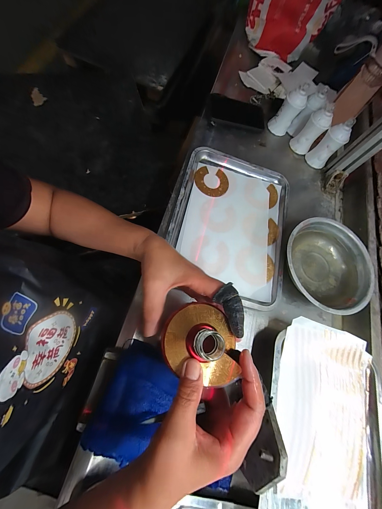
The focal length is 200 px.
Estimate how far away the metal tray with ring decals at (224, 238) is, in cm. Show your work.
Opposite edges: (286, 179), (242, 301)
Actual size ~ 29.0 cm
Size in the image = sqrt((286 - 242)**2 + (301 - 179)**2) = 130 px
Distance from the camera = focal length * actual size / size in the image = 200 * 29.0 / 130 = 44.6 cm
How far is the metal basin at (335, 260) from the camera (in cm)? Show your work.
Opposite edges: (330, 219), (330, 313)
Actual size ~ 20.1 cm
Size in the image = 313 - 219 = 94 px
Distance from the camera = focal length * actual size / size in the image = 200 * 20.1 / 94 = 42.8 cm
